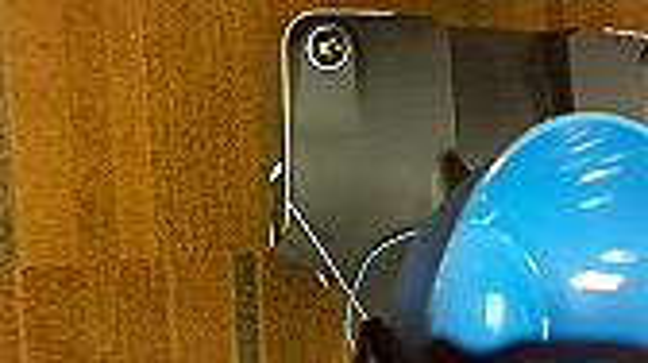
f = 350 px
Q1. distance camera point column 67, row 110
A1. The depth is 64.7cm.

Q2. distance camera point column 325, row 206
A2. The depth is 43.0cm.

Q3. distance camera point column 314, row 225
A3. The depth is 42.7cm.

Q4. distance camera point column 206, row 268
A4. The depth is 70.4cm.

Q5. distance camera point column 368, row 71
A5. The depth is 45.5cm.

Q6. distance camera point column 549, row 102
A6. The depth is 52.8cm.

